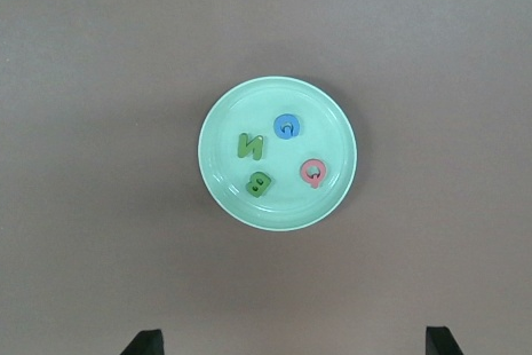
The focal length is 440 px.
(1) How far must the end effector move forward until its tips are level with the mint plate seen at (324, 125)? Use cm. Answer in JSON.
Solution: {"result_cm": 41}
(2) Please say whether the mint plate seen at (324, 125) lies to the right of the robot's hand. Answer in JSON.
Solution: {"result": true}
